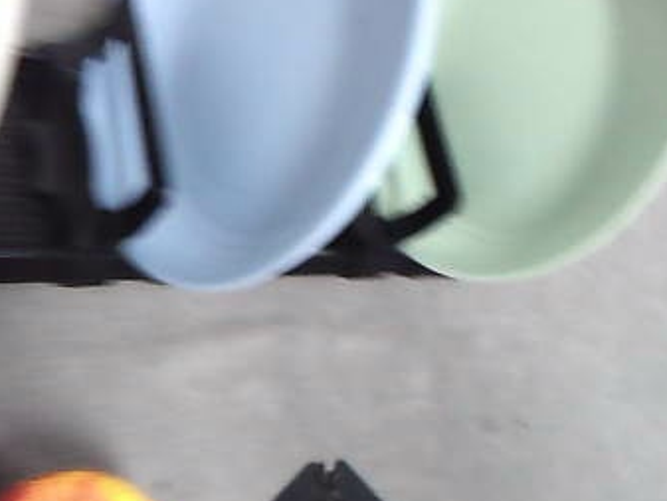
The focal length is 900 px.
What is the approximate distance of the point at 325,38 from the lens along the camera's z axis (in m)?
0.362

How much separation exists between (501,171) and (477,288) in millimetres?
90

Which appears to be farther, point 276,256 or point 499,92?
point 499,92

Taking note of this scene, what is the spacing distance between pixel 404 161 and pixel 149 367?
177 millimetres

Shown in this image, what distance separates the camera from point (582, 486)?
1.641 feet

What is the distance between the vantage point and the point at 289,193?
1.161 ft

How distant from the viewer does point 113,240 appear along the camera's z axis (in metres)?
0.396

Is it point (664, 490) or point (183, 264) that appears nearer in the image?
point (183, 264)

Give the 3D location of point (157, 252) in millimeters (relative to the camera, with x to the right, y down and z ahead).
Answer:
(-75, 1, 382)

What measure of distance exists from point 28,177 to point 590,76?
0.270 m

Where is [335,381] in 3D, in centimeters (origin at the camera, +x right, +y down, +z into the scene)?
(0.1, 6.6, 45.2)

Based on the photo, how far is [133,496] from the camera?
32.2 centimetres

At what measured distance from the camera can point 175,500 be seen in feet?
1.269

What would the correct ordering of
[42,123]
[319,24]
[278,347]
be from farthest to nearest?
[278,347] > [42,123] > [319,24]

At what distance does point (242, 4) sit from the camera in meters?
0.396

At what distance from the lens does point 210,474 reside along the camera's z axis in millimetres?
400

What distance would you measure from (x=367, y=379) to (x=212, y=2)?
0.197 meters

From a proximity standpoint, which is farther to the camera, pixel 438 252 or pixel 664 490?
pixel 664 490

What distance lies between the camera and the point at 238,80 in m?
0.390

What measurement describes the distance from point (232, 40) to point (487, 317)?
8.77 inches

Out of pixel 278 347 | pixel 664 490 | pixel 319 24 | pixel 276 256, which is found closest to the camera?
pixel 276 256

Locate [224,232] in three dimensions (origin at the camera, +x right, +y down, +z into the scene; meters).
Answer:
(-0.045, -0.007, 0.369)

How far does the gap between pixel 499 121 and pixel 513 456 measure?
0.179 metres
